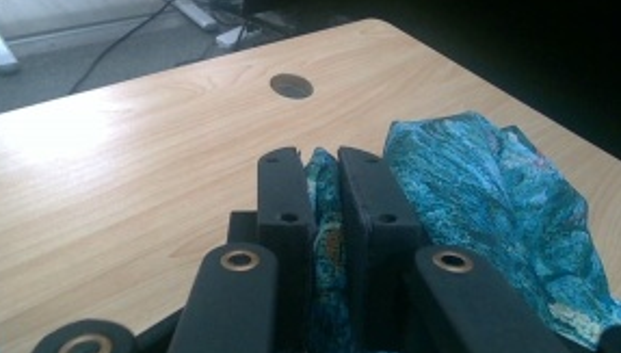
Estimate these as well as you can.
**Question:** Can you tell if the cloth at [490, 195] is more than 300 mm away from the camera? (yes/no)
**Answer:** no

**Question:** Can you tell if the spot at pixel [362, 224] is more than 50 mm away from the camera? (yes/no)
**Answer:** yes

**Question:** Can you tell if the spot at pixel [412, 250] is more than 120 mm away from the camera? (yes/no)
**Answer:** no

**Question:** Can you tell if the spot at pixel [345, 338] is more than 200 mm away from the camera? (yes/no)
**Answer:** no

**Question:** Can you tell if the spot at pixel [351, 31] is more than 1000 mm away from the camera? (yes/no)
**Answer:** no

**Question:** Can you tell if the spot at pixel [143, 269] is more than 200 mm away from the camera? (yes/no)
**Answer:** yes

